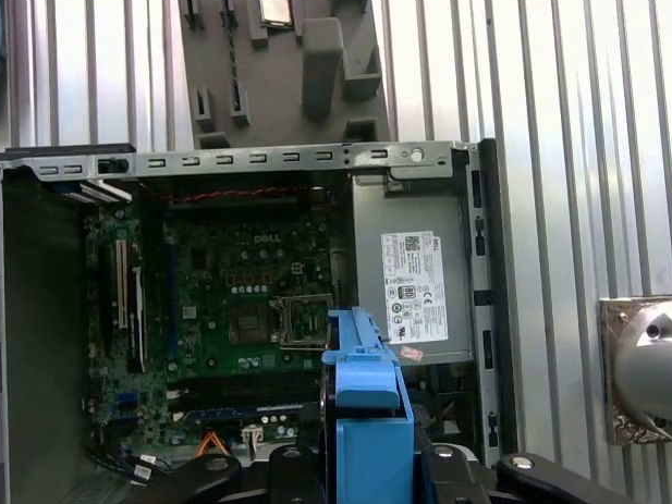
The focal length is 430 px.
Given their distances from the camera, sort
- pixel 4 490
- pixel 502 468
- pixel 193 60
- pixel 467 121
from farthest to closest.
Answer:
pixel 467 121, pixel 193 60, pixel 4 490, pixel 502 468

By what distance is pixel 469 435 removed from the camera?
301 mm

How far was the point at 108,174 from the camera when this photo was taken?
0.278 metres

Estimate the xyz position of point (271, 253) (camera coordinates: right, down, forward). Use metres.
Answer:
(-0.065, 0.001, 0.436)

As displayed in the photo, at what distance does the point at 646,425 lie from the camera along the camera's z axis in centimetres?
46.0

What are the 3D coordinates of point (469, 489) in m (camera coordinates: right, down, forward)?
(0.030, 0.053, 0.095)

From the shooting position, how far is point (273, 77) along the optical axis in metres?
0.460

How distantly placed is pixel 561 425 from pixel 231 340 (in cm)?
37.0

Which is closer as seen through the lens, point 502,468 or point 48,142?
point 502,468

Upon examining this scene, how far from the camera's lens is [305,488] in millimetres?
95

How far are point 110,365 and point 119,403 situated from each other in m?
0.038

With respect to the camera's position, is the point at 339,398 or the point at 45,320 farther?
the point at 45,320

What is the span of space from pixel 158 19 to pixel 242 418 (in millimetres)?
428

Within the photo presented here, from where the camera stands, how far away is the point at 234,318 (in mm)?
429

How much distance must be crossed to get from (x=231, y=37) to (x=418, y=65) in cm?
20.5

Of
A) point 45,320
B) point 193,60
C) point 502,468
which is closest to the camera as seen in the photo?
point 502,468

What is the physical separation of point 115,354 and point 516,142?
48.1 cm

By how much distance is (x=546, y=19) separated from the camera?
19.73 inches

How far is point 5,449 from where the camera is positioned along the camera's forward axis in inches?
10.50

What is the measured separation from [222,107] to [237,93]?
2.5cm

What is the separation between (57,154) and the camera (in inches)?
11.36

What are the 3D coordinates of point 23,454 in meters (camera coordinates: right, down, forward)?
(-0.218, 0.141, 0.294)

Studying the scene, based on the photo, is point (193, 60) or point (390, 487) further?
point (193, 60)
